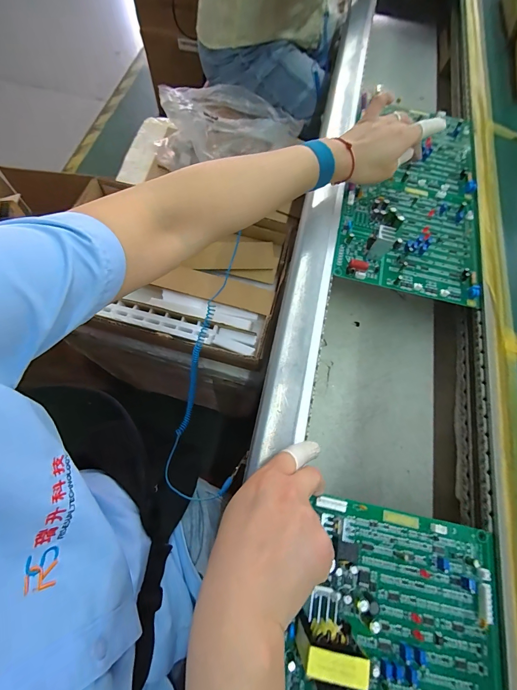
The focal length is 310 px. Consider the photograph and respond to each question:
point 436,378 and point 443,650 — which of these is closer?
point 443,650

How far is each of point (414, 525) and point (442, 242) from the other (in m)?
0.346

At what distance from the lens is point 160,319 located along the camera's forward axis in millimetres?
441

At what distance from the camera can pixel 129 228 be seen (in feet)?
0.786

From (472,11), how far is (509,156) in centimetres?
45.4

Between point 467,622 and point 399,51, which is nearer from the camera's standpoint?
point 467,622

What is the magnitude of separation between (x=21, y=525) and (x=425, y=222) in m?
0.520

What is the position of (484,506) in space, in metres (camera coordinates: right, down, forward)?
(0.223, 0.159, 0.304)

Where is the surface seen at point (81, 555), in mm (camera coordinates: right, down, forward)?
(-120, 143, 209)

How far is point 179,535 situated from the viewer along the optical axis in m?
0.390

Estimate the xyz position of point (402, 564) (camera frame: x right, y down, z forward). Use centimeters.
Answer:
(12.8, 19.5, 27.5)

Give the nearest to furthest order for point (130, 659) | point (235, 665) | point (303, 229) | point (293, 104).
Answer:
point (235, 665)
point (130, 659)
point (303, 229)
point (293, 104)

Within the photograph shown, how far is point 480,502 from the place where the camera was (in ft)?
1.014

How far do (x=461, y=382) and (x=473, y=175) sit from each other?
313mm

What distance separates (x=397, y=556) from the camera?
0.275m

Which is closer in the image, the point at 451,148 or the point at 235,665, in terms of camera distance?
the point at 235,665

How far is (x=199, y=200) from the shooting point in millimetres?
265

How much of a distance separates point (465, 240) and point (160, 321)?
43.6 cm

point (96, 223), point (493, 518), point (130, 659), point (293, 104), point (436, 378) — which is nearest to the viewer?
point (96, 223)

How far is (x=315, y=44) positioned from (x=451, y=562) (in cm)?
122.3

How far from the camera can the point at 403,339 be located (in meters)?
0.472

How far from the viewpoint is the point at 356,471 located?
39.1cm

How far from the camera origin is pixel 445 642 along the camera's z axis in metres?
0.256
